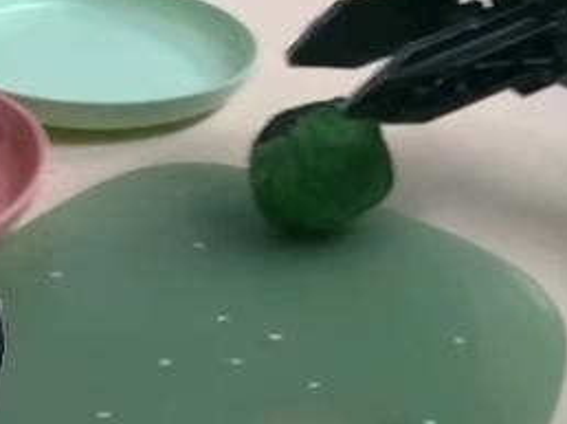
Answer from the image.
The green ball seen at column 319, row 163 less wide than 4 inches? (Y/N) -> Y
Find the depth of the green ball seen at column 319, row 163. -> 32.8 centimeters, roughly.
